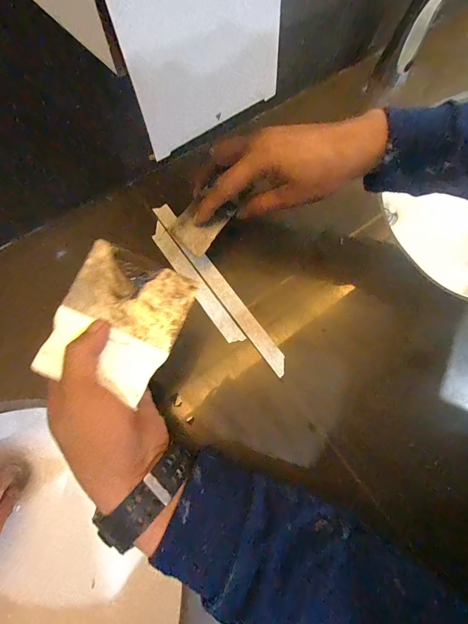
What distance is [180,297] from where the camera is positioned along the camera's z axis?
0.23 m

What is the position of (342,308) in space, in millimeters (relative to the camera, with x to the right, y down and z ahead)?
(130, -4, 356)

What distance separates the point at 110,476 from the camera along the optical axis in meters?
0.19

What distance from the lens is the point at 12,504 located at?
0.41 m

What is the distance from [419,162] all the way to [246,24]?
17.8cm

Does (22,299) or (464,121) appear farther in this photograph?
(22,299)

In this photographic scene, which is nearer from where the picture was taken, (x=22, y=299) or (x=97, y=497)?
(x=97, y=497)

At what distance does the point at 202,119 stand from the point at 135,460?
0.802 feet

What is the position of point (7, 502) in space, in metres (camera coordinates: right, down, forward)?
(-0.303, 0.255, 0.398)

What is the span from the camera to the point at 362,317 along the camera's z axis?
1.166ft

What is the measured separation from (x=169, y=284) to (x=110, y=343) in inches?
2.46

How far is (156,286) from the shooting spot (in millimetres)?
235

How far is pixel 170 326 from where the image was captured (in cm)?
22.9

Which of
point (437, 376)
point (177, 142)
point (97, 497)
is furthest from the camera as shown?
point (437, 376)

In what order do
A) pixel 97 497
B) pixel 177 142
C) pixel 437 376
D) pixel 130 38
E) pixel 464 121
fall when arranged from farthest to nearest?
pixel 437 376
pixel 464 121
pixel 177 142
pixel 97 497
pixel 130 38

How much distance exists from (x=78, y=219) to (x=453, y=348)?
0.46 meters

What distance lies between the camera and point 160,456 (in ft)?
0.69

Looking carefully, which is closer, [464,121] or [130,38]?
[130,38]

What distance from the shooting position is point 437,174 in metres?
0.27

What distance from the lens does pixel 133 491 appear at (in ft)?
0.62

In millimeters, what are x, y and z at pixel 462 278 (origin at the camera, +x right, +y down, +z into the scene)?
(444, -66, 580)

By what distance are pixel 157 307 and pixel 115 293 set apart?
3.4cm

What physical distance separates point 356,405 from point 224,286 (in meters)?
0.19
